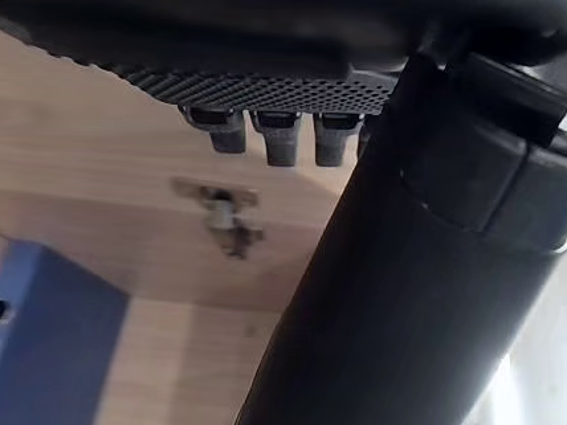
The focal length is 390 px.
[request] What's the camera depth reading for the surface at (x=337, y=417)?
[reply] The camera's distance to the surface at (x=337, y=417) comes out to 0.054 meters.
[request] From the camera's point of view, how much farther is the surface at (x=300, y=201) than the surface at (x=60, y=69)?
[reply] With the surface at (x=60, y=69) set to zero depth, the surface at (x=300, y=201) sits at 0.055 meters.
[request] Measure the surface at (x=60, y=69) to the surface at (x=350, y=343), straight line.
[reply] The surface at (x=60, y=69) and the surface at (x=350, y=343) are 0.234 meters apart.
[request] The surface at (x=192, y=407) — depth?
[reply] In this image, the depth of the surface at (x=192, y=407) is roughly 0.582 meters.
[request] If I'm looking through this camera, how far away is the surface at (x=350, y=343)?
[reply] The distance from the camera to the surface at (x=350, y=343) is 0.051 meters.
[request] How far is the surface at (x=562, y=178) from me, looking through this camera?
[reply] The estimated depth of the surface at (x=562, y=178) from the camera is 0.042 meters.
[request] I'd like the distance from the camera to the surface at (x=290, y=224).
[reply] The depth of the surface at (x=290, y=224) is 0.312 meters.
